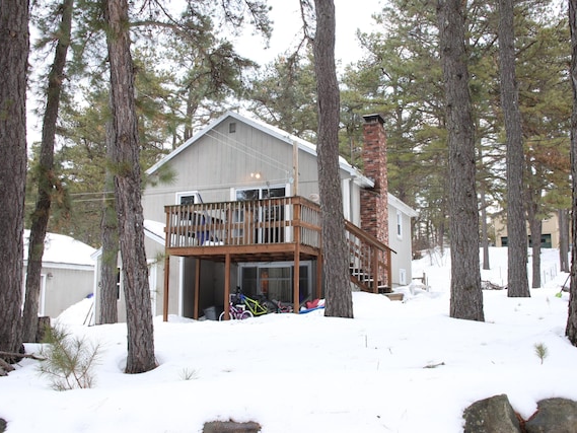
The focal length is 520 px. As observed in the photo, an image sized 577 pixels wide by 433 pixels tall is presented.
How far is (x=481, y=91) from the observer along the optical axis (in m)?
7.73

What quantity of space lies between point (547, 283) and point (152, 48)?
792 inches

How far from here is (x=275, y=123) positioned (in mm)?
23334

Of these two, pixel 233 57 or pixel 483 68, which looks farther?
pixel 483 68

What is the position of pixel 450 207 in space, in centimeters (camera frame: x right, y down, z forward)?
(221, -12, 699)

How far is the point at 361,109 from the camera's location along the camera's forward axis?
18348 millimetres

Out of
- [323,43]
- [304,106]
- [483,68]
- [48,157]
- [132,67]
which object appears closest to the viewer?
[132,67]

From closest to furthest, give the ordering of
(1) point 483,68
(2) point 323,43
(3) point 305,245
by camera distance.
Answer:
(2) point 323,43, (3) point 305,245, (1) point 483,68

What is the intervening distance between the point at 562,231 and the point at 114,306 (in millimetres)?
21872

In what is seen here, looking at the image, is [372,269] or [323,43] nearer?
[323,43]

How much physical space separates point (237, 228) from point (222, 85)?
422 centimetres

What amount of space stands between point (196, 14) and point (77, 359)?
502 centimetres

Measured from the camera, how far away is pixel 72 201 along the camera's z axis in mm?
6580

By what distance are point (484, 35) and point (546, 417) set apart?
15.0 meters

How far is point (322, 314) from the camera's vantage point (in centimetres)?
831

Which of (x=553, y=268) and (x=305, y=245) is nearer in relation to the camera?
(x=305, y=245)

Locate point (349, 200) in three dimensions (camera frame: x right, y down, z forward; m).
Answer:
(1.59, -0.42, 13.48)

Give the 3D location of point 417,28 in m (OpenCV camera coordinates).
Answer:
(4.34, -6.33, 17.37)

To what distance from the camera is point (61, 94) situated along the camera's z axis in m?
7.49

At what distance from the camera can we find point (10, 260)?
5.00m

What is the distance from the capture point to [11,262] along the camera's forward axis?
501 cm

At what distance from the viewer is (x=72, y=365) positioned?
12.8ft

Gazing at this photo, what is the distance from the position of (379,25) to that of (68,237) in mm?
15886
